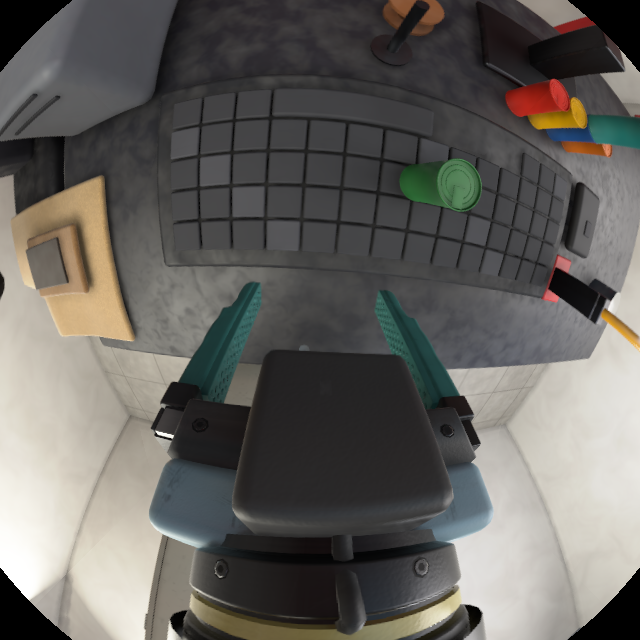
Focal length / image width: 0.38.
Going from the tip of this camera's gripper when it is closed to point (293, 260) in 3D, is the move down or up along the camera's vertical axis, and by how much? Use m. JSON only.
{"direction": "up", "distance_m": 0.077}

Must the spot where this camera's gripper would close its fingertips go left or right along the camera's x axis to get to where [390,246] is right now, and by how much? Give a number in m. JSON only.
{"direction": "right", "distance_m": 0.109}

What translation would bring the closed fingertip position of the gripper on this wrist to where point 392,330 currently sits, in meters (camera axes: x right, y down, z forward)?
(0.041, 0.022, -0.035)

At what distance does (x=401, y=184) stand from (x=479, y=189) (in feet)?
0.407

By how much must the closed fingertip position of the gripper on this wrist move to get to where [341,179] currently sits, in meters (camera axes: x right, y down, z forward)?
(0.031, -0.185, 0.141)

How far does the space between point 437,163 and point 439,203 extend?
45 mm

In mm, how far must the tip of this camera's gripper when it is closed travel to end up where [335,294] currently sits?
263

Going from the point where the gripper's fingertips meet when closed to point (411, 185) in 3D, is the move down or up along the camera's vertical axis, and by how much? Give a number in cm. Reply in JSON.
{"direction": "up", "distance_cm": 15.4}

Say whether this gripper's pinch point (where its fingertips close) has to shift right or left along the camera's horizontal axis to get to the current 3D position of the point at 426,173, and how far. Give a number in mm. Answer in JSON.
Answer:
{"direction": "right", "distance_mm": 117}

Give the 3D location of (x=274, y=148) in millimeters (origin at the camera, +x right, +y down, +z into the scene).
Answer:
(-63, -238, 277)

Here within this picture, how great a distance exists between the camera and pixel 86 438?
128.4 cm

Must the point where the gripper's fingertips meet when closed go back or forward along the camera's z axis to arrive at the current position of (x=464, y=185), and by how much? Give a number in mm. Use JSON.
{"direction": "forward", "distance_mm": 29}

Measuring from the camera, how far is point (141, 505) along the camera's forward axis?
1.254m

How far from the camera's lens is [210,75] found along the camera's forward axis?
0.714 ft

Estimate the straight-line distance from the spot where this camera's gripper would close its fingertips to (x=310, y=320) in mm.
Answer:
287

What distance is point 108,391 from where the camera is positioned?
1.717 m

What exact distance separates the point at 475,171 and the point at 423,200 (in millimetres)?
83

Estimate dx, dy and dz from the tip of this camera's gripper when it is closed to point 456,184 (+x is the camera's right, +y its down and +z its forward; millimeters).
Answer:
(141, -124, 30)

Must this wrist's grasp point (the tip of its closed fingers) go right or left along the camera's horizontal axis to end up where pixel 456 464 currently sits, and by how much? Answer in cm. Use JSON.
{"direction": "right", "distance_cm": 3.6}

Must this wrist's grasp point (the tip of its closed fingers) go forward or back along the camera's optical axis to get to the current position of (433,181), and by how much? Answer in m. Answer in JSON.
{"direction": "forward", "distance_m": 0.035}
